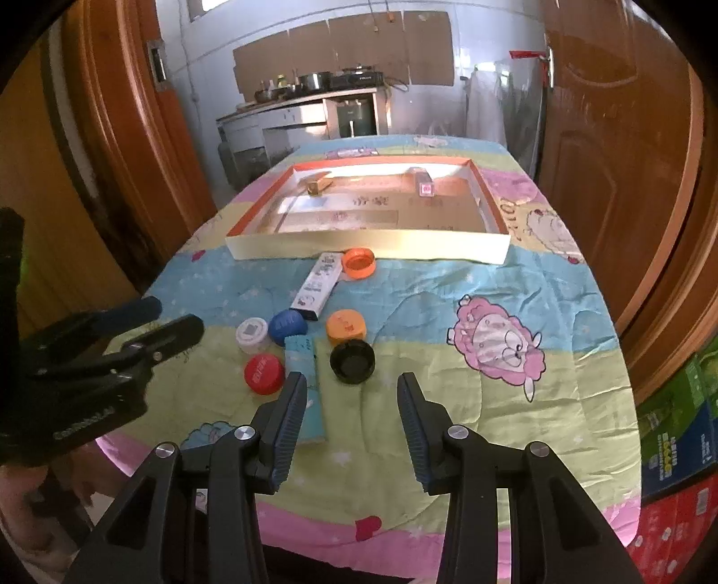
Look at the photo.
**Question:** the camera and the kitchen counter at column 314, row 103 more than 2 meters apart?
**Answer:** no

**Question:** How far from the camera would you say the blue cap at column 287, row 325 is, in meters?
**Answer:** ~0.210 meters

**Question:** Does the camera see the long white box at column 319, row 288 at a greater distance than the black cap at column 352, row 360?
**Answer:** yes

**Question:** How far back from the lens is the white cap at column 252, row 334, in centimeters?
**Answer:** ~21.1 centimeters

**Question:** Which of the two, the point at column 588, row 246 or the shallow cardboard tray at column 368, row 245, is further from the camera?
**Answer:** the point at column 588, row 246

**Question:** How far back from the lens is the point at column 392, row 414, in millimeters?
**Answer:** ~164 millimeters

